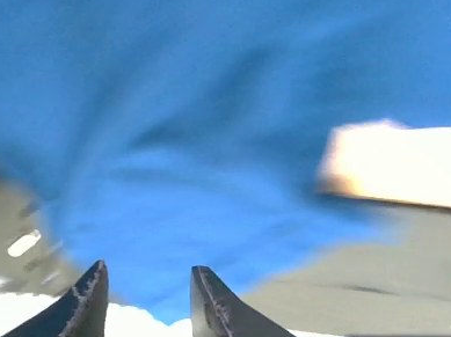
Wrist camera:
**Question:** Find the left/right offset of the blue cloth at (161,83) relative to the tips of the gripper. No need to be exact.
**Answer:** Right: 4 mm.

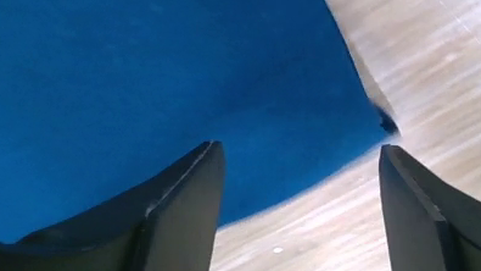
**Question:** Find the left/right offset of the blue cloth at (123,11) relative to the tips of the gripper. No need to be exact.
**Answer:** Left: 74 mm.

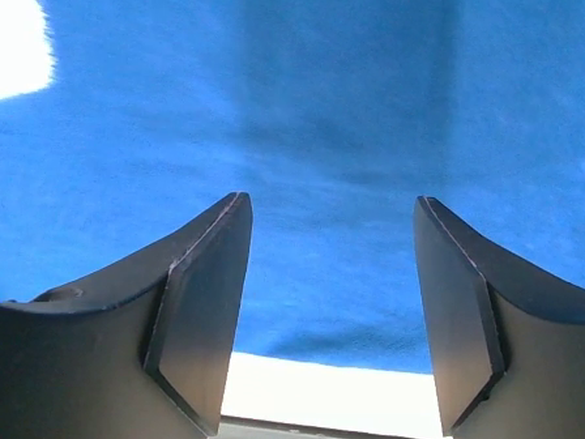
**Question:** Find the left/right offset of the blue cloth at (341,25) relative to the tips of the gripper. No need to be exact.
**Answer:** Right: 3 mm.

